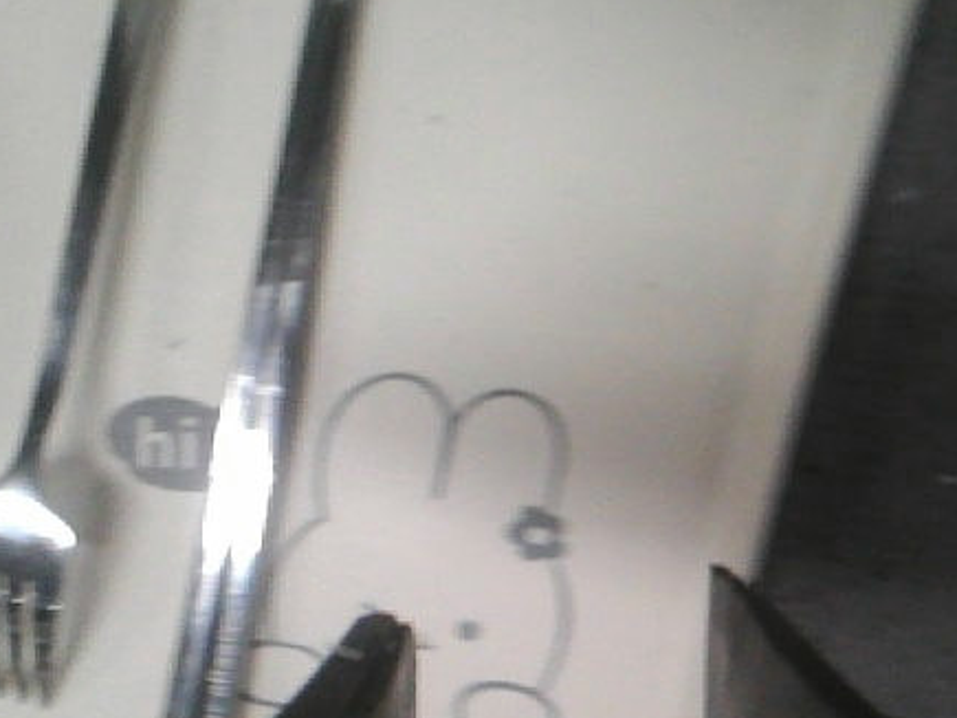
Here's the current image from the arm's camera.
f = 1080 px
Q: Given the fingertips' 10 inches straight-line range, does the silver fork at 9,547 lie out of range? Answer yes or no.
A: no
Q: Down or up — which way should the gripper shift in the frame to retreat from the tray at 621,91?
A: down
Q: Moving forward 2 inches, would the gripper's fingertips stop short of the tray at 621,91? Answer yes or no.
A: yes
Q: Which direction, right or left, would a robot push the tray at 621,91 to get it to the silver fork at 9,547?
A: left
